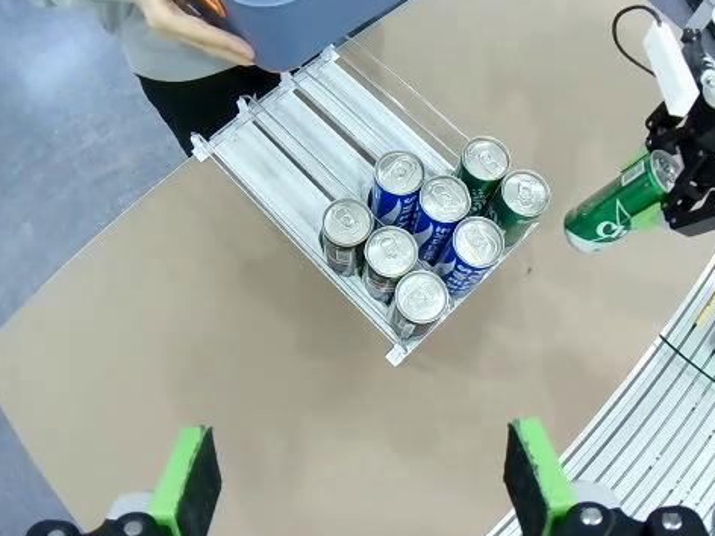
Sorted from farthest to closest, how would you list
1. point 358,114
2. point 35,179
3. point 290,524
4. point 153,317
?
point 35,179, point 358,114, point 153,317, point 290,524

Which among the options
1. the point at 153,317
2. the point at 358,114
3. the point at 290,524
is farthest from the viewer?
the point at 358,114

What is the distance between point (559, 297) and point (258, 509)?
442 mm

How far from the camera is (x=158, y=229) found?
26.05 inches

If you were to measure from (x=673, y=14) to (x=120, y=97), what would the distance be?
2.264 metres

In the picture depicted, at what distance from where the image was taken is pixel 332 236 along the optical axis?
0.534 m

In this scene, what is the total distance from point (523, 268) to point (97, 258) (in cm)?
54.1

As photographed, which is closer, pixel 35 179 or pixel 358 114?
pixel 358 114

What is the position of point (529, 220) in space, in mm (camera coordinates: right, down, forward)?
(175, -49, 536)

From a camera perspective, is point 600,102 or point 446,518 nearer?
point 446,518

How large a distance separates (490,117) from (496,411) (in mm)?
390

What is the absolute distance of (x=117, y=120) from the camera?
1.715 metres

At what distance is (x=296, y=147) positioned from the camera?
2.266 feet

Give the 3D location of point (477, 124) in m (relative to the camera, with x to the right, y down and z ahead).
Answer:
(0.163, -0.194, 0.712)

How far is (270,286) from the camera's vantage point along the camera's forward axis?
0.644 meters

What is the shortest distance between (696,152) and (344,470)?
1.582 feet

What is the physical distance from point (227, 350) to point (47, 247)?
1294 mm

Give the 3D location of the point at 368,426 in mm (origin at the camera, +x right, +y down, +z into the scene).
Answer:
(13, 180, 603)

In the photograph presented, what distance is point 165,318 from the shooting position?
63.1 centimetres

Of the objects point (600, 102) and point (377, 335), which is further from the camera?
point (600, 102)

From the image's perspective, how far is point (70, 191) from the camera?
1639 millimetres

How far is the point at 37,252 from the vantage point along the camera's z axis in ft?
5.166

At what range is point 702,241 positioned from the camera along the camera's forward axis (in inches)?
26.60
